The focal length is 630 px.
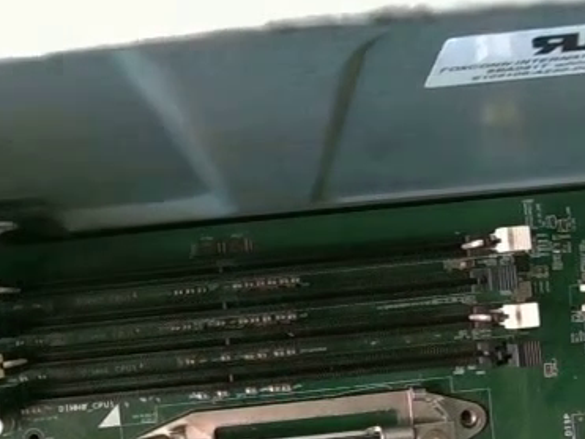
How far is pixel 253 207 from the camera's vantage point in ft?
0.554

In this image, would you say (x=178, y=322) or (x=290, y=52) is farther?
(x=178, y=322)

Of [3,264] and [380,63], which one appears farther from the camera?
[3,264]

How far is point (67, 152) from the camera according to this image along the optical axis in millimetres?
115

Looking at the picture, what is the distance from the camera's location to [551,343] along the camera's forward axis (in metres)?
0.179

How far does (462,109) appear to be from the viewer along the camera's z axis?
0.323 feet

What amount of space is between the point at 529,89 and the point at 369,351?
0.103 metres

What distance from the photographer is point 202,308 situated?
17.8 centimetres

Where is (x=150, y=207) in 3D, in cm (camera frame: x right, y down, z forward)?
(-3.9, -0.3, 17.2)

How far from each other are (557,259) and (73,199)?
136 millimetres

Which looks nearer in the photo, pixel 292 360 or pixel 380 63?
pixel 380 63

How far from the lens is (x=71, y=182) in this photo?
13.9cm

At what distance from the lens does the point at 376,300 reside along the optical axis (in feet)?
0.584

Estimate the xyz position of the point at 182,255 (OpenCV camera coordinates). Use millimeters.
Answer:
(-32, 11, 181)

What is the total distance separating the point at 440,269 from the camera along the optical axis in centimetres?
17.9

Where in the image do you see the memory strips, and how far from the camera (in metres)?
(245, 316), 0.178 metres

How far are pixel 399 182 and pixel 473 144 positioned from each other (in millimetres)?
36

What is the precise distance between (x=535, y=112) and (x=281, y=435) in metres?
0.113
